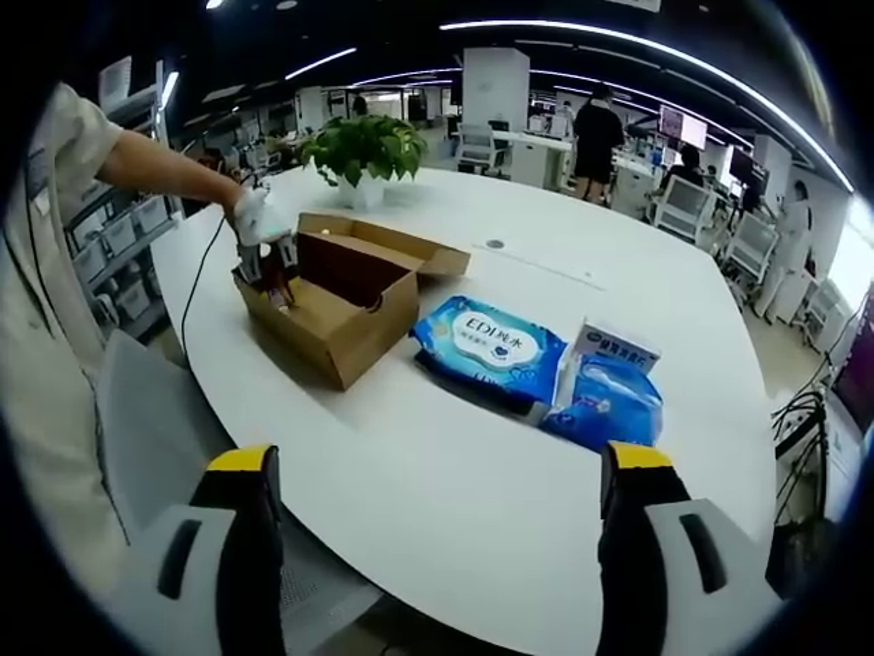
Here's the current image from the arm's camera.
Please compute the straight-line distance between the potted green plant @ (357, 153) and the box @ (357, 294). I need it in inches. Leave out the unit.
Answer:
18.0
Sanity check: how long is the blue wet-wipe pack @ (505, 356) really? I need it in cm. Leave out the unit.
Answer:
17.6
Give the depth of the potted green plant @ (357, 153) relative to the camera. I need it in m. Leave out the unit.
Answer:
0.652
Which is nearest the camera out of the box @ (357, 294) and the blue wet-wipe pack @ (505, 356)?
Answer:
blue wet-wipe pack
